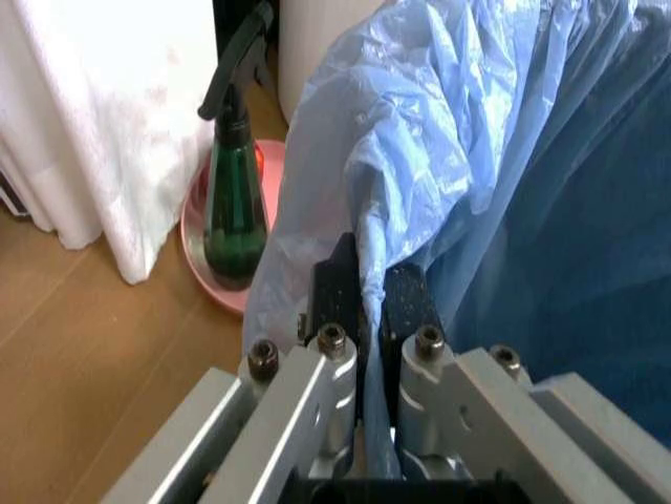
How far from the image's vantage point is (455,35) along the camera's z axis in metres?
0.13

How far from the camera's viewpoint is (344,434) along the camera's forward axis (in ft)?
0.30

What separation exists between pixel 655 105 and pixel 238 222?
12.91 inches

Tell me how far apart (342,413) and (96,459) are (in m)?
0.35

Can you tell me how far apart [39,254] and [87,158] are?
0.18m

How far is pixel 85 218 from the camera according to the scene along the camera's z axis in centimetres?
38.1

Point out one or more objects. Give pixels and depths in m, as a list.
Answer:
- green spray bottle (233, 201): 0.349 m
- pink dish (197, 236): 0.420 m

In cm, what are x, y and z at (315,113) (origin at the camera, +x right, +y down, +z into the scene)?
(-0.7, -4.2, 13.7)

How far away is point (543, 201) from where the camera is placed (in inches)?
8.25

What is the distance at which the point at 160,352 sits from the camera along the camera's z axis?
380mm

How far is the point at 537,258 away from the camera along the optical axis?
9.11 inches

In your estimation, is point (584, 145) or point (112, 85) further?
point (112, 85)

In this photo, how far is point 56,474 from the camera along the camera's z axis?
0.32 meters

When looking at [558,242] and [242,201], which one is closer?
[558,242]

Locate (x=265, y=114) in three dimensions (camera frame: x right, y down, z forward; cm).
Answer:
(-11.0, -16.9, 55.4)

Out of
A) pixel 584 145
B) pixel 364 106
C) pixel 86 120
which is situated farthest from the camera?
pixel 86 120

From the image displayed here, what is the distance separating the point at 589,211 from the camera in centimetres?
20.6

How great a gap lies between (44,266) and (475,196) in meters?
0.47
